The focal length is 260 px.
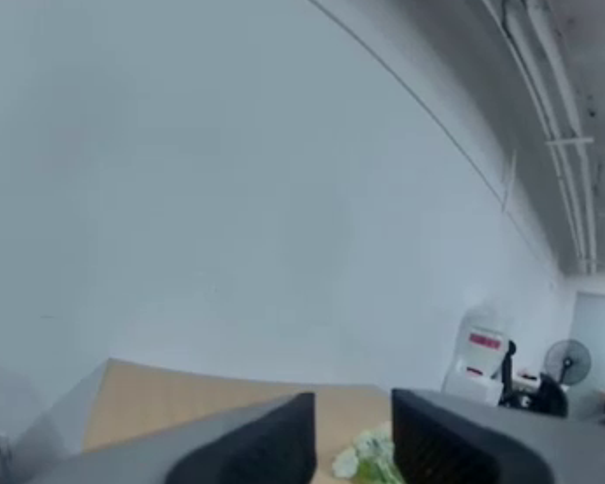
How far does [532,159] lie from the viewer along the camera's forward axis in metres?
2.223

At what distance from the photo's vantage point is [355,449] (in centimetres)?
43.0

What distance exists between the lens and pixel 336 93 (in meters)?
0.951

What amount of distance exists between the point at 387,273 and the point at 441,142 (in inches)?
32.20

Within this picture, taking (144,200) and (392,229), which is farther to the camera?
(392,229)

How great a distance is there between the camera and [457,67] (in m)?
1.410

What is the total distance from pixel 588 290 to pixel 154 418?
19.320 ft

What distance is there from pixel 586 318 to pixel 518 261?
322.5cm

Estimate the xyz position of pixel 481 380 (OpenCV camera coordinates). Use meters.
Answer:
(1.038, 0.813, 1.208)

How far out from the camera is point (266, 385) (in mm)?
790

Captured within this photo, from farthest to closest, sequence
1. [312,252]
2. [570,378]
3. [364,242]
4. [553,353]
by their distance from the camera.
[553,353] > [570,378] > [364,242] > [312,252]

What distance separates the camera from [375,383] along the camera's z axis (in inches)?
42.31

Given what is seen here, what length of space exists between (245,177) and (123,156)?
13.48 inches

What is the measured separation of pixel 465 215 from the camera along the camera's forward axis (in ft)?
4.681

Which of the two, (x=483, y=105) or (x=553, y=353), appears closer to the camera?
(x=483, y=105)

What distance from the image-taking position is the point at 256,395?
2.273 feet

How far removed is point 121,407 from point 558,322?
5779mm

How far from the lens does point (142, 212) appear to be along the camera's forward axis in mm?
665

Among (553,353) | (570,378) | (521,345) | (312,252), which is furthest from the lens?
(553,353)

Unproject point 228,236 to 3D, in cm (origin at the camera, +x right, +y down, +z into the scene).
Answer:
(-21.8, -1.7, 77.7)

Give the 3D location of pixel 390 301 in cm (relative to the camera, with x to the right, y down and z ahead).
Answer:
(39.0, 26.4, 110.7)

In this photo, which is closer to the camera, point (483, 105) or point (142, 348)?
point (142, 348)

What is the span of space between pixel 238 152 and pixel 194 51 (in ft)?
1.141
